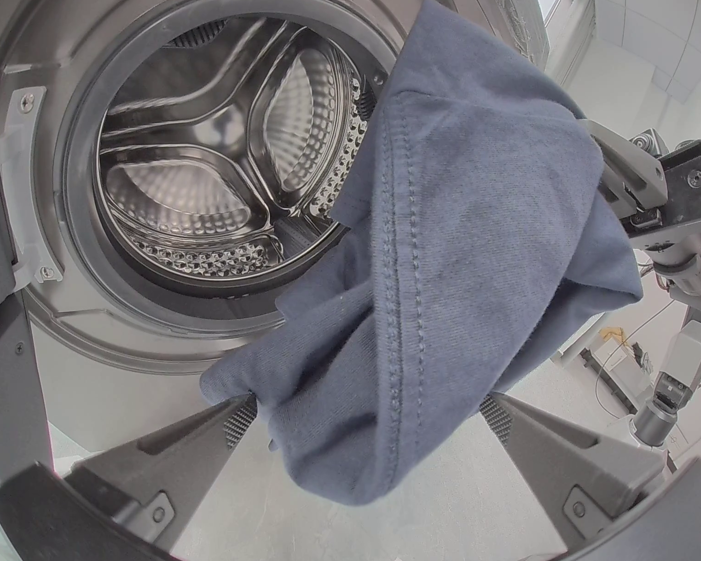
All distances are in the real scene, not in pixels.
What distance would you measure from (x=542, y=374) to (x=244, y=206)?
5.390 ft

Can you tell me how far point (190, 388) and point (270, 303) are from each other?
0.544 ft

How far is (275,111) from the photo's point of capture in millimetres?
361

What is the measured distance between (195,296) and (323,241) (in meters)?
0.191

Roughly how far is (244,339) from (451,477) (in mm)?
643

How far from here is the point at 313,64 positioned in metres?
0.330

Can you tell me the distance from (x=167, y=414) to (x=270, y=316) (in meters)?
0.240

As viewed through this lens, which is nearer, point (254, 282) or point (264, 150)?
point (254, 282)

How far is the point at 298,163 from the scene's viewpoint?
488mm

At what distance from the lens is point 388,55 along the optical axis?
0.134 meters

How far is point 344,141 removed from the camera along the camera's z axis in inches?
18.22

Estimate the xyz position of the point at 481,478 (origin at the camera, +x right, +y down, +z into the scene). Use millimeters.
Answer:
(374, 585, 515)

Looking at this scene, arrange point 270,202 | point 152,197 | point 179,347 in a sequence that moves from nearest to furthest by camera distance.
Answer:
point 179,347, point 152,197, point 270,202

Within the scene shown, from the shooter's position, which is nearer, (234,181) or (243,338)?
(243,338)

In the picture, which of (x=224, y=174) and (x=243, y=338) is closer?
(x=243, y=338)

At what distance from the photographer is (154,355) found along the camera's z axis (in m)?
0.210

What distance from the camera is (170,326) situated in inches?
7.93

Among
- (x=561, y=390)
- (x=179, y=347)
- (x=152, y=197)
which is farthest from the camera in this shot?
(x=561, y=390)

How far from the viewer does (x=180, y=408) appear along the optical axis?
0.295 metres

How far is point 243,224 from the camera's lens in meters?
0.501

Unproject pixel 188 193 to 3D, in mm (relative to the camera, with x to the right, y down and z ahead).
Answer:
(-302, -160, 381)

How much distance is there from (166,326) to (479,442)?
870 millimetres

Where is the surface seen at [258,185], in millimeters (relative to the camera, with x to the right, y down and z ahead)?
(-190, -194, 456)
